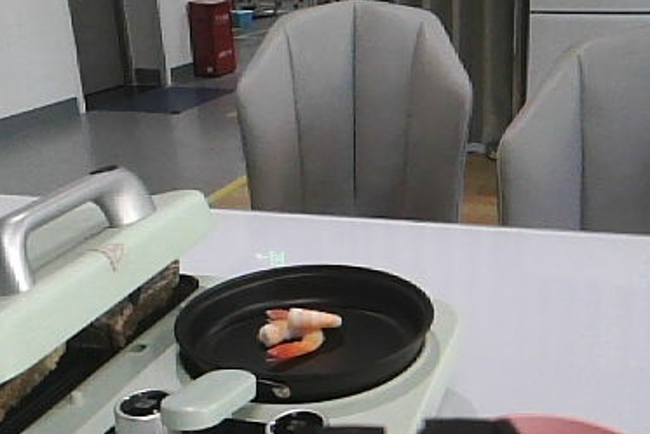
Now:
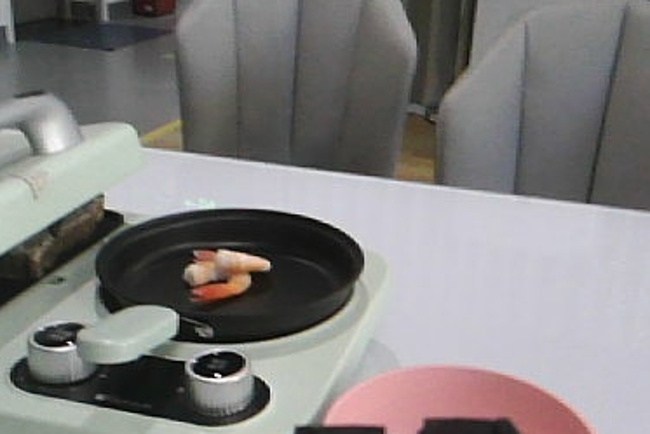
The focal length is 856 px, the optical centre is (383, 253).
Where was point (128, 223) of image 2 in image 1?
[202, 287]
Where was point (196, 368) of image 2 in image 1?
[275, 430]
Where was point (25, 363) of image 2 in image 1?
[113, 433]
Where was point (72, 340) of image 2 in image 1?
[156, 408]
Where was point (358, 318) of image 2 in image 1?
[431, 369]
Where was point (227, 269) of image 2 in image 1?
[300, 327]
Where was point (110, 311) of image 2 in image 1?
[191, 376]
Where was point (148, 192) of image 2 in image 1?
[221, 254]
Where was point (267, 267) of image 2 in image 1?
[338, 323]
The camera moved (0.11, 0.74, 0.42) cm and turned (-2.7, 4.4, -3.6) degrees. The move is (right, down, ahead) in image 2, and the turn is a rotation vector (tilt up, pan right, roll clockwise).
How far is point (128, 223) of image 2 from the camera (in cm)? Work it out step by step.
Same point in image 1: (202, 287)
Lens distortion: small
Corrected for the turn = (202, 287) rotated by (2.7, -4.4, 3.6) degrees = (132, 233)
Shift in y = 233 − 223 = 10 px
Pixels from centre = 233 − 253 = -20 px
Depth = (focal length × move down − pixels from centre × move ahead) ÷ shift = (856 × 0.74 − (-20) × 0.42) ÷ 10 = (633.44 − (-8.4)) ÷ 10 = 641.84 ÷ 10 = 64.2 cm
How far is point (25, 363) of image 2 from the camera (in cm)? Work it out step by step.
Same point in image 1: (113, 433)
Lens distortion: small
Corrected for the turn = (113, 433) rotated by (2.7, -4.4, 3.6) degrees = (32, 376)
Shift in y = 376 − 363 = 13 px
Pixels from centre = 376 − 253 = 123 px
Depth = (focal length × move down − pixels from centre × move ahead) ÷ shift = (856 × 0.74 − 123 × 0.42) ÷ 13 = (633.44 − 51.66) ÷ 13 = 581.78 ÷ 13 = 44.8 cm
